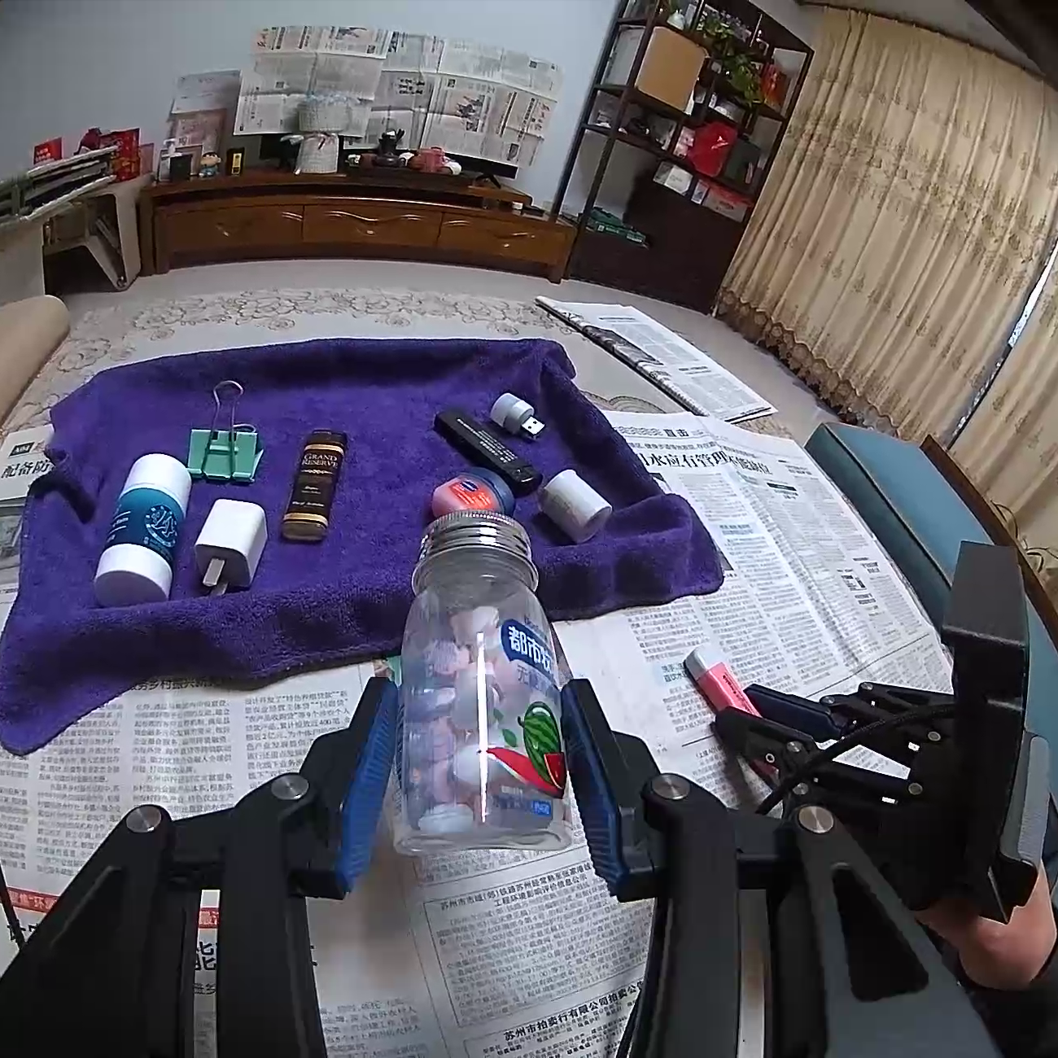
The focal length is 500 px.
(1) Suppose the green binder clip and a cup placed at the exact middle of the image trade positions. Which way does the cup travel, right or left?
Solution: Left.
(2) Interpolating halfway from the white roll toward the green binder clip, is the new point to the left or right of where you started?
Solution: Left.
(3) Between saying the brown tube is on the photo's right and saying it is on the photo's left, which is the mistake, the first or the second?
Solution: The first.
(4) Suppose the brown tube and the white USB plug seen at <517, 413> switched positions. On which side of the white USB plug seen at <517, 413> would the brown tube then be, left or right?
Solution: Right.
